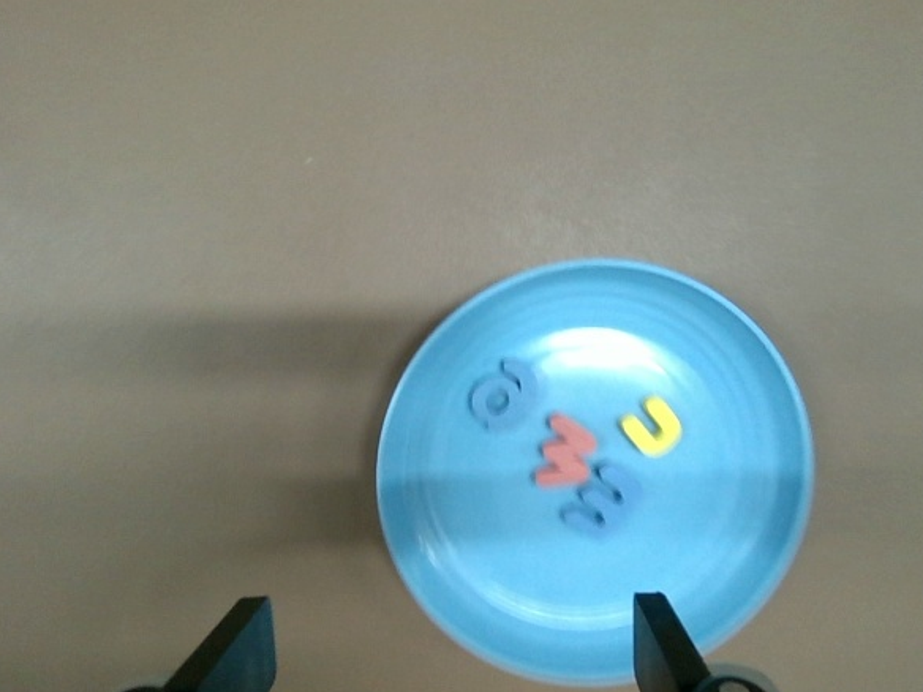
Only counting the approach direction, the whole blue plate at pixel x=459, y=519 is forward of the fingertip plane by 13 centimeters.
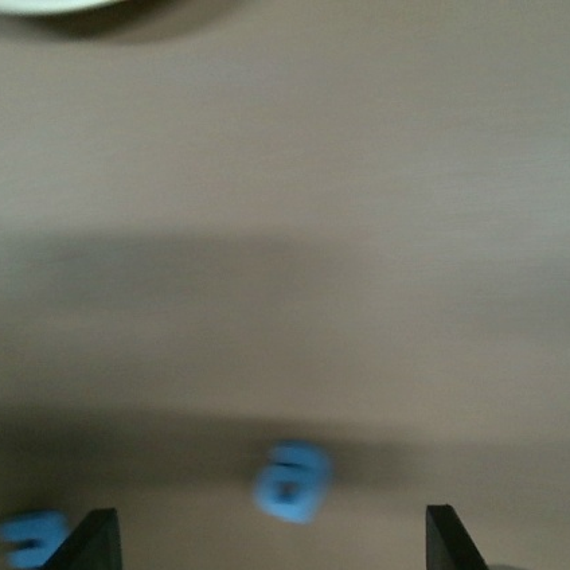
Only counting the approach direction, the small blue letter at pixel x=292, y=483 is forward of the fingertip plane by 6 centimeters.
